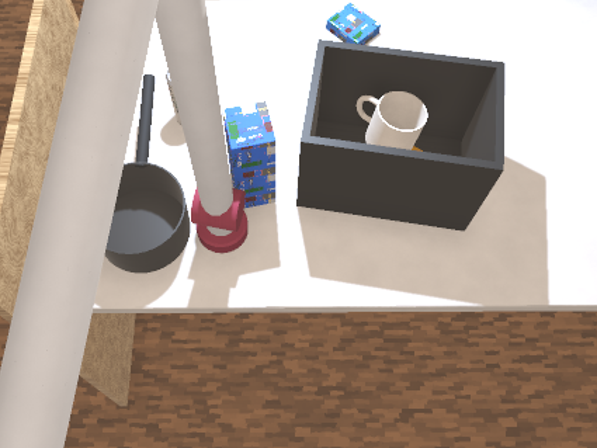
Q1. What's the distance from my viewpoint to the box at (353, 25) (cm)?
A1. 131.0 cm.

Q2. the camera and the mug at (398, 115) less than 200 cm apart?
A2. Yes.

Q3. How far away does pixel (271, 336) sit from the point where this was shot (cm)?
A3. 203.1 cm.

Q4. For my depth test, please say which of the pot at (148, 207) and pixel (107, 427) is the farther object.
A4. Pixel (107, 427).

Q5. Estimate how far from the lens pixel (492, 326) is. [cm]
A5. 206.8 cm.

Q6. Assess if pixel (450, 142) is at a larger distance from the camera than pixel (47, 236).
A6. Yes.

Q7. Along the viewing direction, how far away is pixel (225, 250) (cm)?
A7. 111.0 cm.

Q8. Guess how far pixel (162, 191) is from the lens. [cm]
A8. 116.6 cm.

